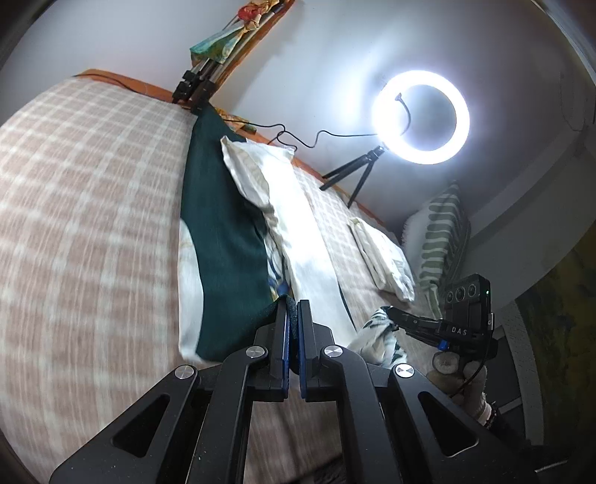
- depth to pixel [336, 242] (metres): 0.429
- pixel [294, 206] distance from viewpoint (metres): 0.392
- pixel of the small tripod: [373, 154]
